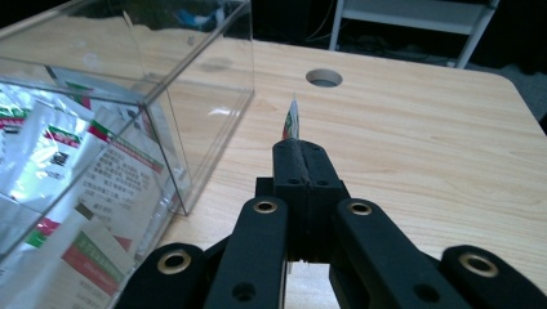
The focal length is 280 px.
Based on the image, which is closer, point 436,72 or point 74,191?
point 74,191

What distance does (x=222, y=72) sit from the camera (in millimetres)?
241

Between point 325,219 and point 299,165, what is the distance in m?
0.021

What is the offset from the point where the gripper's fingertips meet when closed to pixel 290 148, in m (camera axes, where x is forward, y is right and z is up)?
(0.003, -0.001, 0.009)

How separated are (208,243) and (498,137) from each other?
318 mm

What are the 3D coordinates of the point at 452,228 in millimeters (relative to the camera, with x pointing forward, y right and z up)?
(222, 143, -59)

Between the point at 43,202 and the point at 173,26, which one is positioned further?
the point at 173,26

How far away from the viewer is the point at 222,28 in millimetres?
222

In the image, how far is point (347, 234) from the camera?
0.066 metres

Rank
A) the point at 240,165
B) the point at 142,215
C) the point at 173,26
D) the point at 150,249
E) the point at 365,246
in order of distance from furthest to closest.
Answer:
1. the point at 173,26
2. the point at 240,165
3. the point at 150,249
4. the point at 142,215
5. the point at 365,246

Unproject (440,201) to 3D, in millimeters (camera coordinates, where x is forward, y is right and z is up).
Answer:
(240, 145, -41)

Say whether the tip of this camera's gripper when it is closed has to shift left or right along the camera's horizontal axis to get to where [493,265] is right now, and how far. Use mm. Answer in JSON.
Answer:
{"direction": "right", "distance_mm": 35}

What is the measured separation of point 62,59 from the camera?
25.2cm

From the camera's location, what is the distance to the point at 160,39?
12.84 inches

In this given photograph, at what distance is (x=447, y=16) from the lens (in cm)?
148.9

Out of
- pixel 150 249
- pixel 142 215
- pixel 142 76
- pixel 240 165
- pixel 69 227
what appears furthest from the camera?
pixel 142 76

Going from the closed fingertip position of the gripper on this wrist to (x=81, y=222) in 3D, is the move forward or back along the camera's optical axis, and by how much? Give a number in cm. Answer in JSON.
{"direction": "forward", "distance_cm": 1.9}

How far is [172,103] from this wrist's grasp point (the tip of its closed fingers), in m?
0.102

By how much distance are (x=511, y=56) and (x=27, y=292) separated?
2.388 meters

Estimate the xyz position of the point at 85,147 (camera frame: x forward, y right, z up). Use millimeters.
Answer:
(138, -93, 3)

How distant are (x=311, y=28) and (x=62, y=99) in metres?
1.861

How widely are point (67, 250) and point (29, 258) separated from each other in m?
0.014

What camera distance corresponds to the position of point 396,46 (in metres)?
1.914

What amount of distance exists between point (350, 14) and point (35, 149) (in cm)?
173.5

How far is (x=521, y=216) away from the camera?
9.09 inches

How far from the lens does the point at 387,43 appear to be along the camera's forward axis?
6.394ft

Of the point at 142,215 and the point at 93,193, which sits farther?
the point at 142,215
